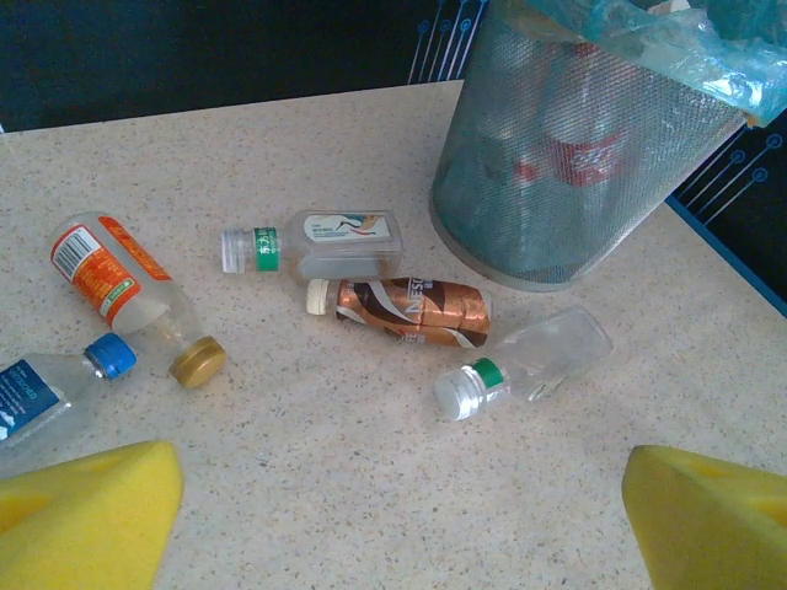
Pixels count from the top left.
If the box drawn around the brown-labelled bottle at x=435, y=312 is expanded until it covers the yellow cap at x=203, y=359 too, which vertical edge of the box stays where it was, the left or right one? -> Right
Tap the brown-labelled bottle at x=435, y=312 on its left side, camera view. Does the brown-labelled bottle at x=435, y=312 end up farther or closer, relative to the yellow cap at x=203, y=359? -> Farther
